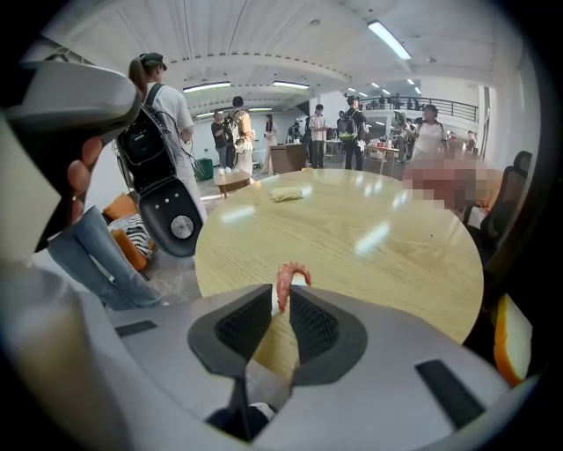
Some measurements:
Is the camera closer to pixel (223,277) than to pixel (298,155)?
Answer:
Yes.
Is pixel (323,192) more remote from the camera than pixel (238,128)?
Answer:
No.
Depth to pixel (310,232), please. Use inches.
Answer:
8.1 inches.
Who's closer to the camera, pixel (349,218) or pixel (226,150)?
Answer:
Pixel (349,218).
